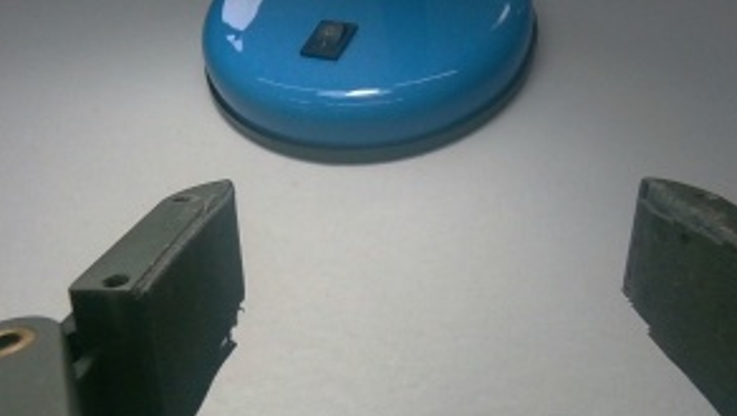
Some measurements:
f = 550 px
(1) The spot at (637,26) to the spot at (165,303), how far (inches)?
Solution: Straight line: 9.2 in.
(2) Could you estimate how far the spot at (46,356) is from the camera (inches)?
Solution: Roughly 2.5 in from the viewpoint.
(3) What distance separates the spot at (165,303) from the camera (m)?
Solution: 0.073 m from the camera.
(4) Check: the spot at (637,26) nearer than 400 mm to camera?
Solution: yep
